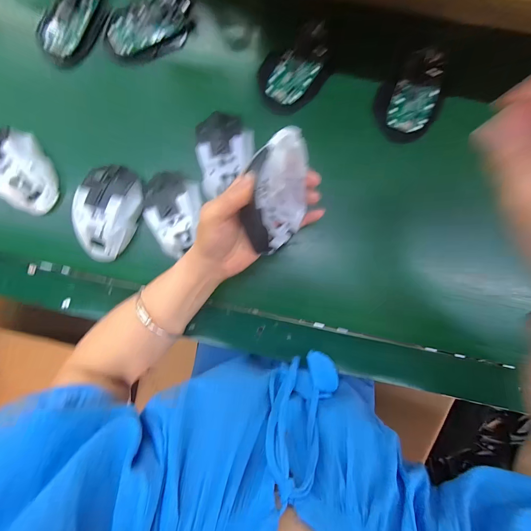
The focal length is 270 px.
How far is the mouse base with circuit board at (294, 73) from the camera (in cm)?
33.0
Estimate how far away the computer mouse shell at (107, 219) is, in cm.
32.3
